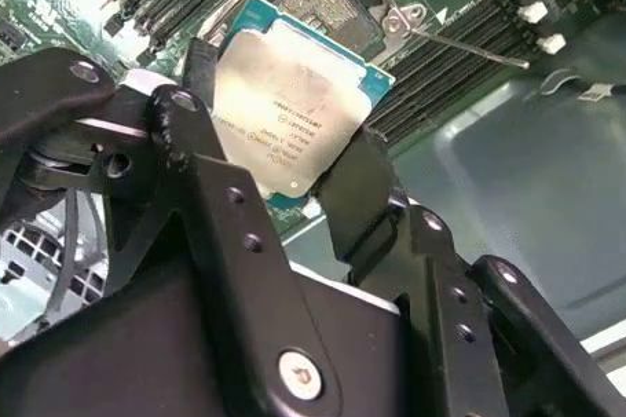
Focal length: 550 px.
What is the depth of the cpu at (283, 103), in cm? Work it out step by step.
Real size: about 4.2 cm
Endpoints: (217, 62), (347, 143)
Apparent size = sqrt((347 - 217)^2 + (143 - 62)^2) = 153 px
Distance from the camera = focal length * real size / apparent size = 550 * 4.2 / 153 = 15.1 cm
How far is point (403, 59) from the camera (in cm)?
28.0
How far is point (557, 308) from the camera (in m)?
0.18
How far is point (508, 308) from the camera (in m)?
0.10
